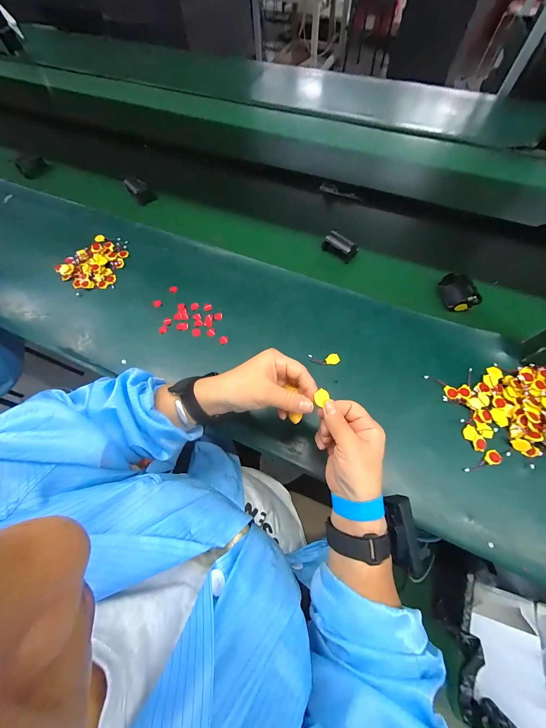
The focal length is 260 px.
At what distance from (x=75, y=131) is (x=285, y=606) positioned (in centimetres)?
137.3

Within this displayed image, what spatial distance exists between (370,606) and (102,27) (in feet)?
7.87

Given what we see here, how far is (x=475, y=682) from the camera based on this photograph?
0.41 metres

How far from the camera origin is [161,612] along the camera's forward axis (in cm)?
20.2

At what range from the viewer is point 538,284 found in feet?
1.87

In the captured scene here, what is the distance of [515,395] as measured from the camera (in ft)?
1.40

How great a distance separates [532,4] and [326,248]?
1693 mm

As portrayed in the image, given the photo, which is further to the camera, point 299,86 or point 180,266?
point 299,86

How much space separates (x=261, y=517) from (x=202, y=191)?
0.86 meters

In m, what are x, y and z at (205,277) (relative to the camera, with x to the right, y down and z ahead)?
(-0.145, -0.187, 0.569)

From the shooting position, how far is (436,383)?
44.9 centimetres

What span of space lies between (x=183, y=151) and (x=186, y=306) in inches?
25.74

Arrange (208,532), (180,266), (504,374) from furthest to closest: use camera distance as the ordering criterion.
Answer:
(180,266) > (504,374) > (208,532)

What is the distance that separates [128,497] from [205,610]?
11.8 cm

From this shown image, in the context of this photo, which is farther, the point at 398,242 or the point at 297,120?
the point at 297,120

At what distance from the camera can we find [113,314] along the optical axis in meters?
0.55

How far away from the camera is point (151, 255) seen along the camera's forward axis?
616mm

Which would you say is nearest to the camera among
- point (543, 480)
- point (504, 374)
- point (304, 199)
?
point (543, 480)

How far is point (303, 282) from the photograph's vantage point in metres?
0.55

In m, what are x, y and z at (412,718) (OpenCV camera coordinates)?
(0.113, 0.287, 0.214)

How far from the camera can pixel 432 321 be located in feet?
1.62

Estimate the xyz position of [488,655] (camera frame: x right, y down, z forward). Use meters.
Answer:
(0.348, 0.472, 0.426)
